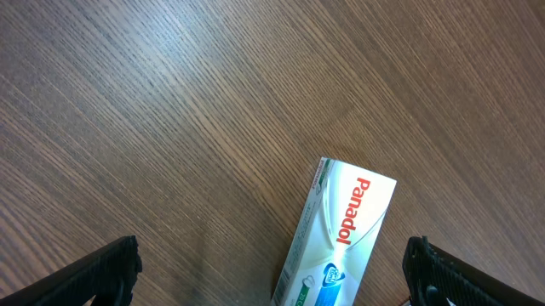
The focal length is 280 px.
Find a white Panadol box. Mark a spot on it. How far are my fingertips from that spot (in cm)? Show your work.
Where the fingertips would meet: pixel (270, 251), depth: about 9.5 cm
White Panadol box: pixel (351, 192), depth: about 19.0 cm
Forward = object depth - fingertip depth = 19.0 - 9.5 = 9.5 cm
Right of the fingertips: about 5.4 cm
Down from the fingertips: about -0.7 cm
Total distance = sqrt(forward^2 + right^2 + down^2) = sqrt(9.5^2 + 5.4^2 + (-0.7)^2) = 10.9 cm
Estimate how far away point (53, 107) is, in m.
0.174
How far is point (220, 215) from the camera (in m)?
0.199
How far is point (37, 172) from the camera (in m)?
0.176
